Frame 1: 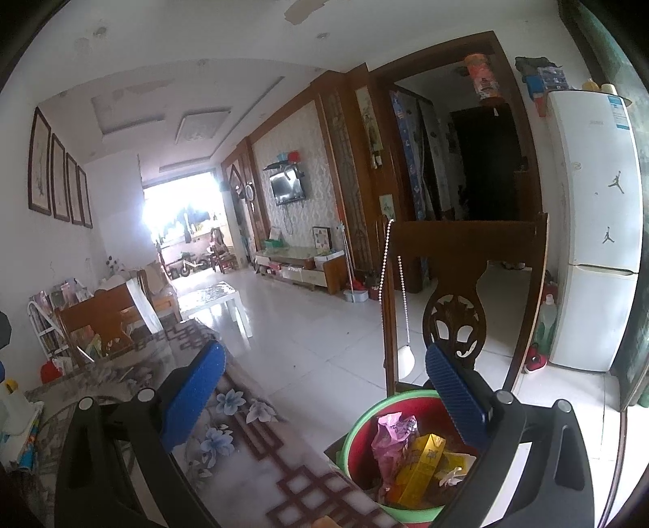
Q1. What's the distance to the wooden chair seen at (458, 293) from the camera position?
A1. 0.49 m

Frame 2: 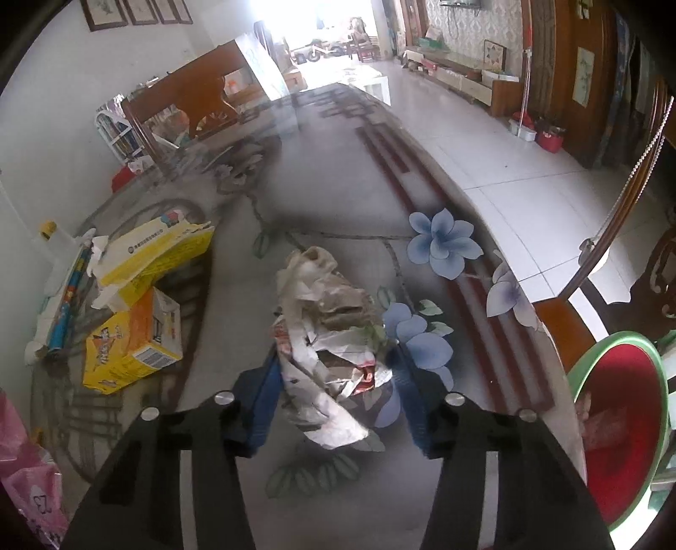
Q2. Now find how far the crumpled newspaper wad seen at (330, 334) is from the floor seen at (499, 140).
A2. 2.06 m

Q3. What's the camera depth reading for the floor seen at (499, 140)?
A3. 1.41 m

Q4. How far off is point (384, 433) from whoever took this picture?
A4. 0.12 m

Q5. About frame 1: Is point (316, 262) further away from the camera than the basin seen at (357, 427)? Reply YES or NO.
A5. YES

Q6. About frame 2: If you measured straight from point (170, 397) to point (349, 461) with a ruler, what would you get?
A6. 0.14 m

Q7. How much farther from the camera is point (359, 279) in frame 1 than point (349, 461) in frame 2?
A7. 2.41 m

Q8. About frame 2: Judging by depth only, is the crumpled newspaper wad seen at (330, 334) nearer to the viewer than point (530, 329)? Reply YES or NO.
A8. YES

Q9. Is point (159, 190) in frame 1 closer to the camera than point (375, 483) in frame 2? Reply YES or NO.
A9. NO

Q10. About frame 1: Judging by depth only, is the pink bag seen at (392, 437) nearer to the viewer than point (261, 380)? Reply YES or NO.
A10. YES

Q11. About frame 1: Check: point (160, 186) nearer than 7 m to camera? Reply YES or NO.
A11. YES

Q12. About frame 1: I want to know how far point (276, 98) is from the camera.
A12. 2.54 m

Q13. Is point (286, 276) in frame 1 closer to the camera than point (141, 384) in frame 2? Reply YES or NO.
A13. NO

